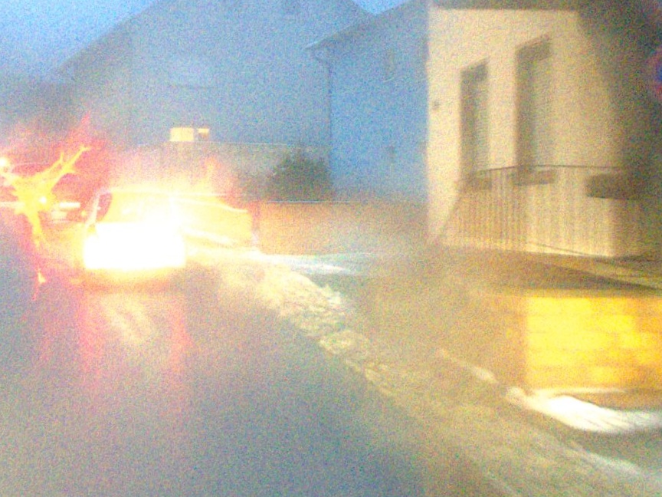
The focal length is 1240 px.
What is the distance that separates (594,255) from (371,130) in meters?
27.3

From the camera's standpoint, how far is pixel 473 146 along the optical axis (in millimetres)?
14954

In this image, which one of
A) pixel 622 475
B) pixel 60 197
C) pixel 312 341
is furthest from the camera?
pixel 60 197

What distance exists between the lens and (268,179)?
41072 millimetres

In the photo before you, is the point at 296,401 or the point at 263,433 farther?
the point at 296,401

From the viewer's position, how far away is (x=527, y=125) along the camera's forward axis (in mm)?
13188

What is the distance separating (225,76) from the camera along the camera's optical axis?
48938mm

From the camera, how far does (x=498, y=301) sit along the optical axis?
10047mm

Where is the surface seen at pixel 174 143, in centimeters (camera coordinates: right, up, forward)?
(-508, 323, 3985)

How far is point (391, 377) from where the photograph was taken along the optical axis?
33.3ft

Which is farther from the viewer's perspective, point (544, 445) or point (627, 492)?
point (544, 445)

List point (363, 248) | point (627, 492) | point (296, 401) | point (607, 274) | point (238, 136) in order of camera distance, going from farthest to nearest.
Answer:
point (238, 136), point (363, 248), point (607, 274), point (296, 401), point (627, 492)

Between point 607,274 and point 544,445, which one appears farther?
point 607,274

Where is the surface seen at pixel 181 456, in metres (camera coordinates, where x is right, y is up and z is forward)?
(-0.89, -1.19, 7.41)

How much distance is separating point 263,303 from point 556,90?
5.44m

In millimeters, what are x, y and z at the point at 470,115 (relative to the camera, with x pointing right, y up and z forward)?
(1663, 1520, 14953)

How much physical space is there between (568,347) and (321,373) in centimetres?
207

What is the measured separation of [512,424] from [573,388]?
52.2 inches

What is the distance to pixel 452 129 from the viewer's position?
15450mm

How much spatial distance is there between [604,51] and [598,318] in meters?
2.81

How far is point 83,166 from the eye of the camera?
47.6 metres

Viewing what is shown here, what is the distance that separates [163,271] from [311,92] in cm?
3318

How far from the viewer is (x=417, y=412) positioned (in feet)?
28.9
